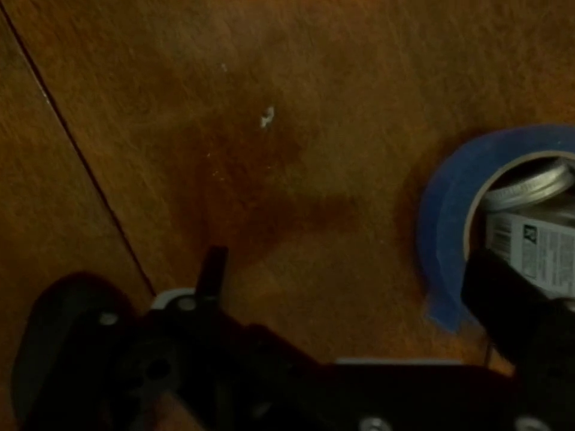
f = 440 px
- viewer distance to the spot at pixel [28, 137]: 7.9 inches
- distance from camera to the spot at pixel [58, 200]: 8.1 inches
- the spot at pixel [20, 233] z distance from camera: 8.1 inches
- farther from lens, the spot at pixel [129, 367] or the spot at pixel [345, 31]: the spot at pixel [345, 31]
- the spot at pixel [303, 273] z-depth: 9.1 inches
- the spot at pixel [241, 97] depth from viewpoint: 8.4 inches
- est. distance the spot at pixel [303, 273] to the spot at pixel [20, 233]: 5.6 inches
